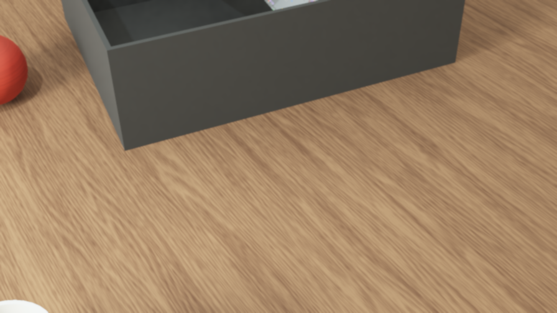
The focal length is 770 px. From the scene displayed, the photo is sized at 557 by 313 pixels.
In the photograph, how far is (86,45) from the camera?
86.0cm

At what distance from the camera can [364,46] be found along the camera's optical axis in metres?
0.839

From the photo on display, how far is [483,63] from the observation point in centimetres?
90.9

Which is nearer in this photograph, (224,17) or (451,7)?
(451,7)

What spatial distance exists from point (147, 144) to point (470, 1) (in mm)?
492

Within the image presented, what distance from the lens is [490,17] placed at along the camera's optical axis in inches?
39.08

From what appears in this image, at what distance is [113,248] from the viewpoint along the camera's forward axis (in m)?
0.684

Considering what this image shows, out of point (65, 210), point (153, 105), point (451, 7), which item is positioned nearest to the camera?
point (65, 210)

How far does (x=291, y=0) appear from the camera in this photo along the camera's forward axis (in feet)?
2.800

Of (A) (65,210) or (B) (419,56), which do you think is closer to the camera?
(A) (65,210)

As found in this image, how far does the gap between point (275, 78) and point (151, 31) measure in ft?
0.762

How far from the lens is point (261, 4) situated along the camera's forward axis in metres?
1.020

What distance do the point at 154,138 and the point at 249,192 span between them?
4.99 inches

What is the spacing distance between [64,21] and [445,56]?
0.485 metres

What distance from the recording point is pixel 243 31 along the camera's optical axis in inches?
30.04

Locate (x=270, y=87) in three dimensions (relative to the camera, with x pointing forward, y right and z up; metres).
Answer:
(0.819, -0.008, 0.073)

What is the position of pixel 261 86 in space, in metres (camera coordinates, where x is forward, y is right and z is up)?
(0.813, -0.018, 0.074)

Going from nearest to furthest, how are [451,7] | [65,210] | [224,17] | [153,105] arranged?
1. [65,210]
2. [153,105]
3. [451,7]
4. [224,17]

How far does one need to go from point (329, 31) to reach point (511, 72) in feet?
0.775

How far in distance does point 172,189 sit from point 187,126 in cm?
8.8

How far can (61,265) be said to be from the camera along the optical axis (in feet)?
2.194

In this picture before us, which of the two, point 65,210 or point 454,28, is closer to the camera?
point 65,210

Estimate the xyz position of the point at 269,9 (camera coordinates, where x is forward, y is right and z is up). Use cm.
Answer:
(100.8, -1.2, 19.2)
